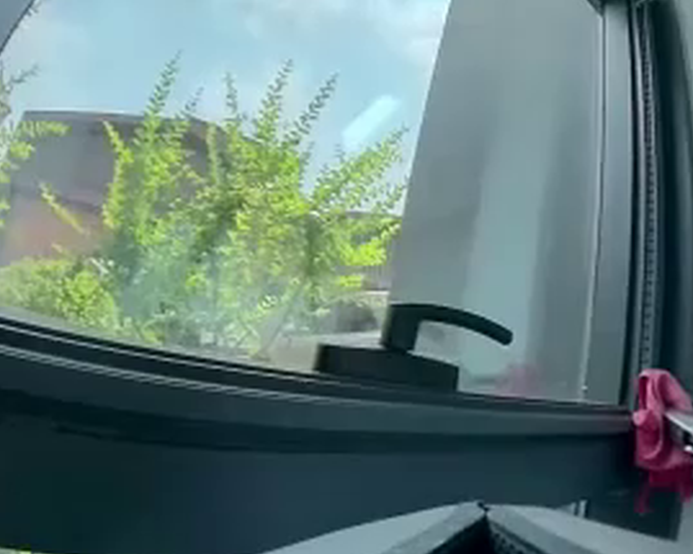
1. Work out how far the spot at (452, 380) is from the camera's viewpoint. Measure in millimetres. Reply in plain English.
Approximately 290 millimeters.
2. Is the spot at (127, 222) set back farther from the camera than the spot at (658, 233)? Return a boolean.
false
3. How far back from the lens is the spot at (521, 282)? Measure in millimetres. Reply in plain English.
Looks like 450 millimeters.
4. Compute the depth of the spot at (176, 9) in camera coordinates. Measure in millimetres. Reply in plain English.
Somewhere near 304 millimeters.
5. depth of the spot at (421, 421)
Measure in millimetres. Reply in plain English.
Approximately 230 millimeters.
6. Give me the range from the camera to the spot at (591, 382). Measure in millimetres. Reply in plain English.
Looks like 423 millimeters.
